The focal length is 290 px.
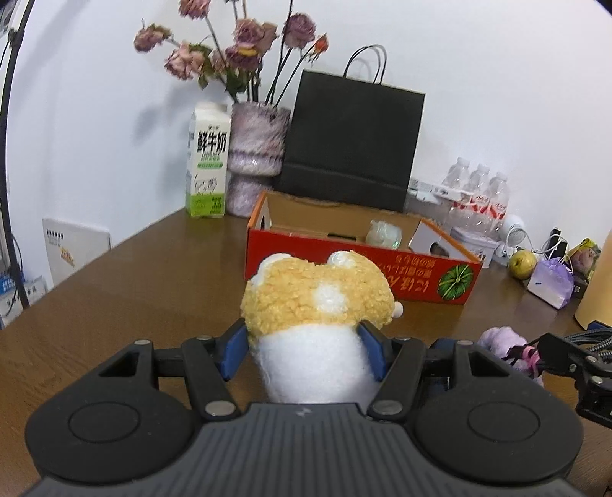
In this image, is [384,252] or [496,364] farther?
[384,252]

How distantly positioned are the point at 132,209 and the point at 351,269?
80.9 cm

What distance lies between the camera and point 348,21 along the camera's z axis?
0.512 m

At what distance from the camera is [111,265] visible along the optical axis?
32.7 cm

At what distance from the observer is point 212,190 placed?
54.9cm

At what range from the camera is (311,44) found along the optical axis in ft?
1.708

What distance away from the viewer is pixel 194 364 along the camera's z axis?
0.081 metres

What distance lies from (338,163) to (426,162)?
0.247m

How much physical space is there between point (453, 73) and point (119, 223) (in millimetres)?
1040

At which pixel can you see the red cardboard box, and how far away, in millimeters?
[362,258], 181 millimeters

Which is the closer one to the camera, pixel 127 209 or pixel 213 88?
pixel 213 88

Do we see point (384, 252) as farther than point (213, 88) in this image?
No

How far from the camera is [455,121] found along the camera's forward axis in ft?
1.897

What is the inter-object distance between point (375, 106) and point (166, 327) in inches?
20.37

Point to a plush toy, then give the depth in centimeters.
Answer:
(318, 298), 13.6 centimeters

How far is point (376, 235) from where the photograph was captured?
1.664ft

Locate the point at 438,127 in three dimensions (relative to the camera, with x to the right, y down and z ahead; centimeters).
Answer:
(32.7, -31.0, 59.1)

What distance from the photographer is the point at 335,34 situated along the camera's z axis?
0.530 m

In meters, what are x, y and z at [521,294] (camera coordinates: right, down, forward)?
(0.449, 0.082, 0.461)
